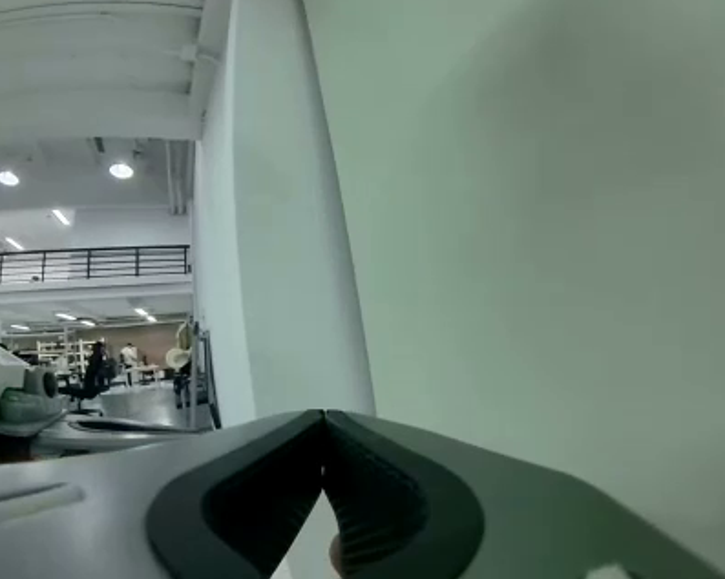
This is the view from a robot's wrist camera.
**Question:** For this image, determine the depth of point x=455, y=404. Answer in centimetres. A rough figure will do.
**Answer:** I'd say 32 centimetres.

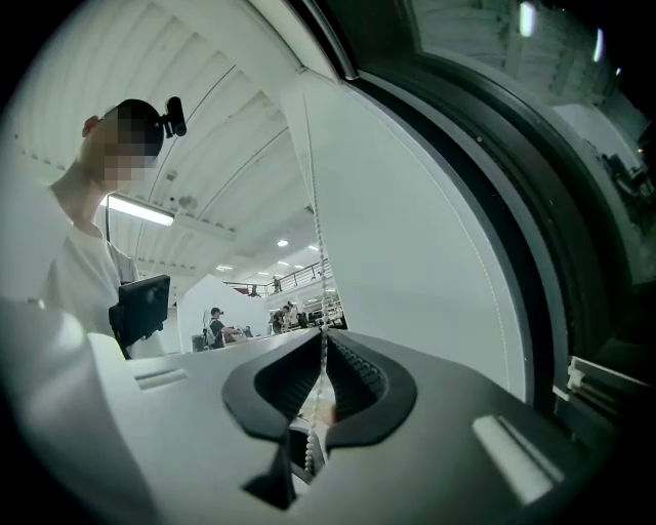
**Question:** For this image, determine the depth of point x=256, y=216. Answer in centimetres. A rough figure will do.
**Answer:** I'd say 209 centimetres.

